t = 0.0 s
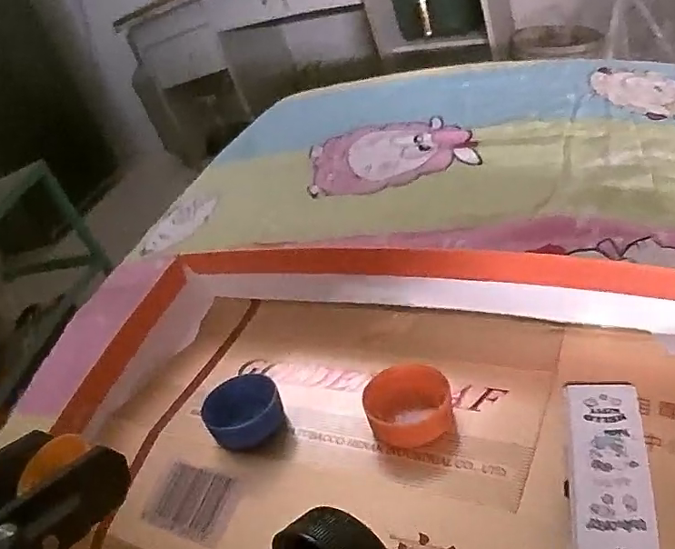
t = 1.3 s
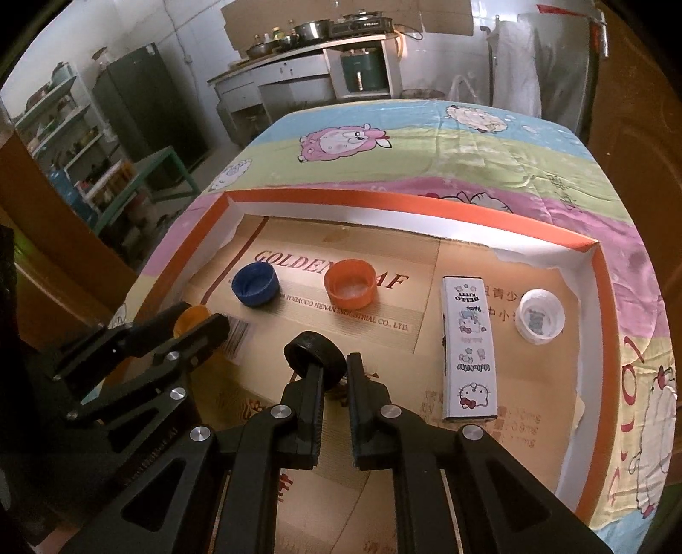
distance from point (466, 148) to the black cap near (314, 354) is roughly two hundred sixty-two millimetres
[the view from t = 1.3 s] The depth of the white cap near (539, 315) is one hundred twelve millimetres.
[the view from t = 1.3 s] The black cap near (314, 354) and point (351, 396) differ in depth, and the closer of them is point (351, 396).
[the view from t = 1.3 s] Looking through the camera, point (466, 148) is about two hundred twenty-eight millimetres away.
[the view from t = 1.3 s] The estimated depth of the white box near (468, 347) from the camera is one hundred eleven millimetres.
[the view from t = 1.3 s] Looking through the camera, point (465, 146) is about two hundred thirty millimetres away.
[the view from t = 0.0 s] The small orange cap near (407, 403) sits one hundred ninety millimetres from the camera.
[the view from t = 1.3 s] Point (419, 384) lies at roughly one hundred nineteen millimetres from the camera.
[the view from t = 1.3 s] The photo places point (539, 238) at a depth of one hundred twenty-six millimetres.
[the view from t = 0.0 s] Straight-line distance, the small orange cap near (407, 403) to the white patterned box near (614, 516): eighty-three millimetres.
